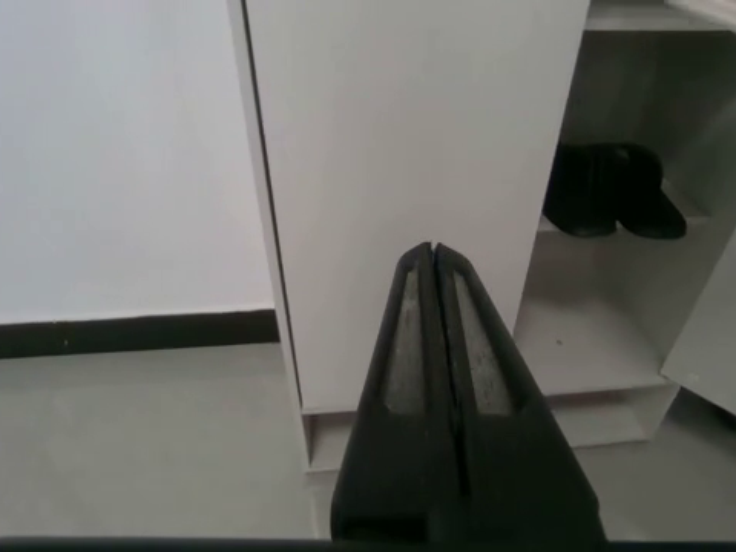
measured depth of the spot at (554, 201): 53.5 cm
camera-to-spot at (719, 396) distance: 57.5 cm
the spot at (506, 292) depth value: 48.9 cm
